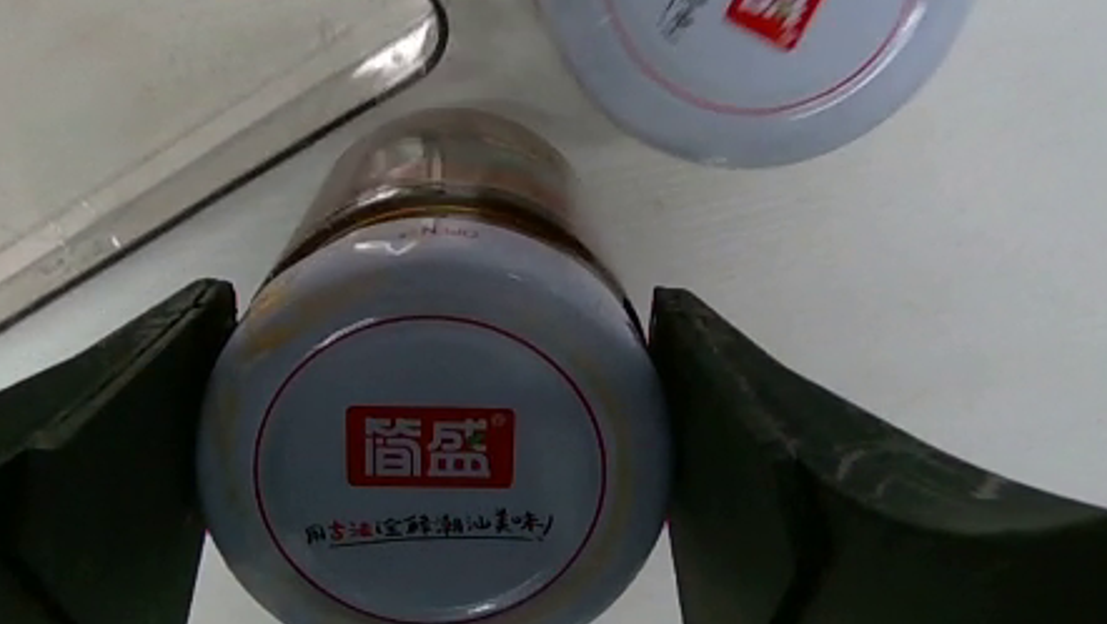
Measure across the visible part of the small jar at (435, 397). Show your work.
True size: about 5.5 cm
Opposite edges: (203, 500), (629, 313)
Size in pixels = sqrt((629 - 203)^2 + (500 - 313)^2) = 465 px
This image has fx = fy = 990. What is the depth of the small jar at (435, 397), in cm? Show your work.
Depth = focal length * true size / size in pixels = 990 * 5.5 / 465 = 11.7 cm
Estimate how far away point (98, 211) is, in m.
0.24
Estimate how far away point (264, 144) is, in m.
0.24
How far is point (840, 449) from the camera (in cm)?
8.4
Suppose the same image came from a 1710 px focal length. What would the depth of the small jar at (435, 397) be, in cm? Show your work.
Depth = focal length * true size / size in pixels = 1710 * 5.5 / 465 = 20.2 cm
